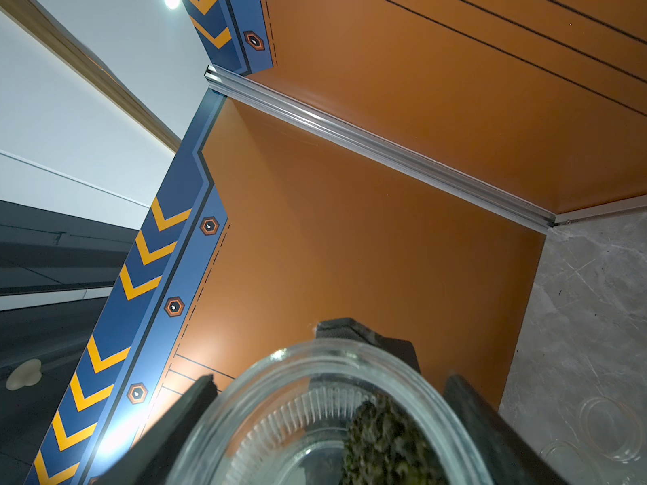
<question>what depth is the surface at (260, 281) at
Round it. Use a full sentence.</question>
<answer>The distance between the lens and the surface at (260, 281) is 27 inches.</answer>
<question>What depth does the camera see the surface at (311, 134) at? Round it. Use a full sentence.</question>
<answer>Seen from the camera, the surface at (311, 134) lies at a depth of 28 inches.</answer>
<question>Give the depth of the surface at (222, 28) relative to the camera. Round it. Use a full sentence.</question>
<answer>Looking through the camera, the surface at (222, 28) is about 22 inches away.</answer>
